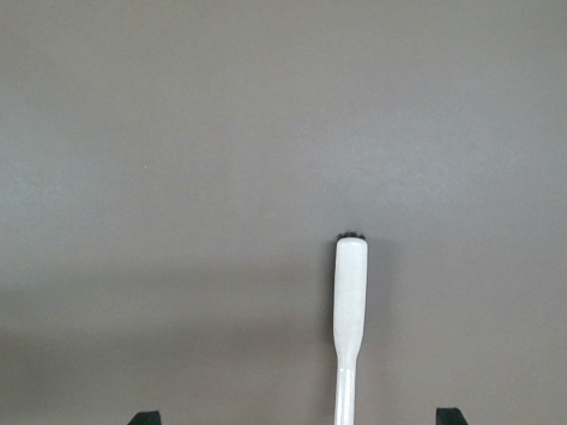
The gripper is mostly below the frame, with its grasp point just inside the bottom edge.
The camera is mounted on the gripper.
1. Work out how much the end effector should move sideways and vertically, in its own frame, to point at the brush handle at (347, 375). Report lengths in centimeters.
right 3.5 centimeters; down 14.4 centimeters
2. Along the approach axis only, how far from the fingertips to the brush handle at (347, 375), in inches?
15.6 inches
